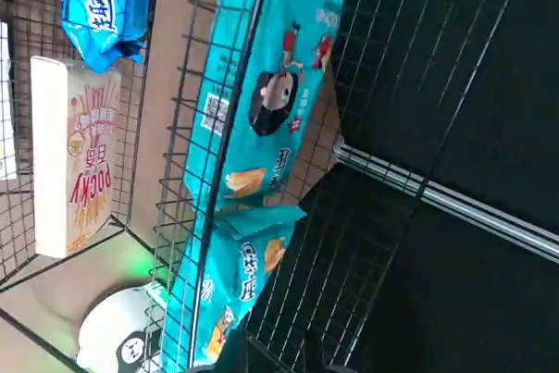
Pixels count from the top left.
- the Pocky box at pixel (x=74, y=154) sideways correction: left: 165 mm
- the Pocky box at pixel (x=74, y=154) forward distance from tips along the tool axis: 131 mm
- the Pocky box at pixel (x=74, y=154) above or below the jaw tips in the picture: above
